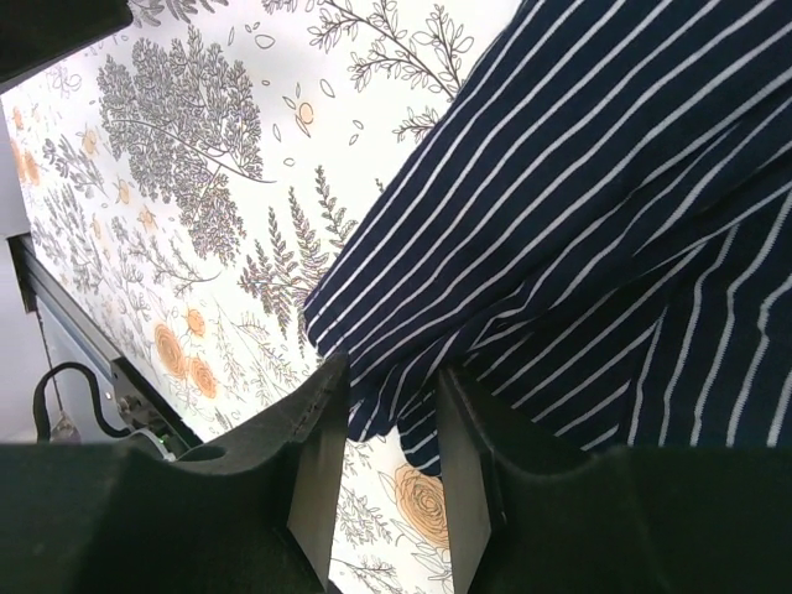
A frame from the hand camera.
Which way should the end effector shift to line up with the striped cloth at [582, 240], left or right?
right
